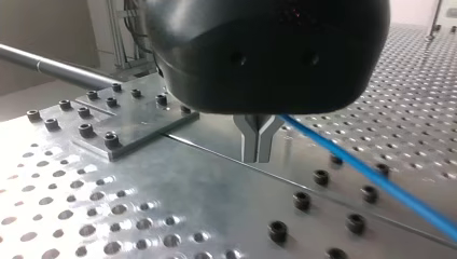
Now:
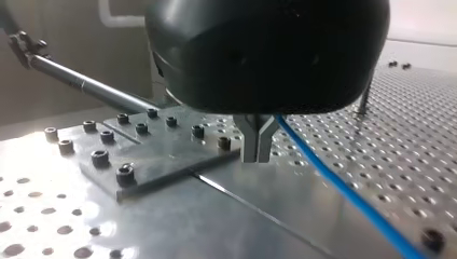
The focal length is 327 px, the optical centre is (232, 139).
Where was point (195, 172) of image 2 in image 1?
[165, 132]
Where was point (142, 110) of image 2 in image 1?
[103, 84]
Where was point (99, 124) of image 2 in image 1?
[73, 102]
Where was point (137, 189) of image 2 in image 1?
[123, 150]
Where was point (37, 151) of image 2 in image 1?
[27, 131]
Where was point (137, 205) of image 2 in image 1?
[126, 161]
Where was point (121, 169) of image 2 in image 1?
[106, 137]
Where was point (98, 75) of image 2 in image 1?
[35, 48]
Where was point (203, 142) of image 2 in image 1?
[167, 108]
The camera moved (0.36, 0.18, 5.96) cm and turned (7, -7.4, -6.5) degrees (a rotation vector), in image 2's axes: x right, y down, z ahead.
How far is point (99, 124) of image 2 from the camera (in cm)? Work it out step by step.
Match in image 1: (73, 102)
Lens distortion: small
Corrected for the turn = (73, 102) rotated by (-7, 7.4, 6.5) degrees = (126, 129)
Parallax in x = 126 - 99 = 27 px
Pixels from centre = 126 - 232 = -106 px
Depth = (focal length * move right - pixels from centre * move ahead) / parallax = (327 * 0.36 - (-106) * 5.96) / 27 = (117.72 - (-631.76)) / 27 = 749.48 / 27 = 27.8 cm
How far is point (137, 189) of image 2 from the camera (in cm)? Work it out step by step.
Match in image 1: (123, 150)
Lens distortion: small
Corrected for the turn = (123, 150) rotated by (-7, 7.4, 6.5) degrees = (165, 179)
Parallax in x = 165 - 137 = 28 px
Pixels from centre = 165 - 232 = -67 px
Depth = (focal length * move right - pixels from centre * move ahead) / parallax = (327 * 0.36 - (-67) * 5.96) / 28 = (117.72 - (-399.32)) / 28 = 517.04 / 28 = 18.5 cm
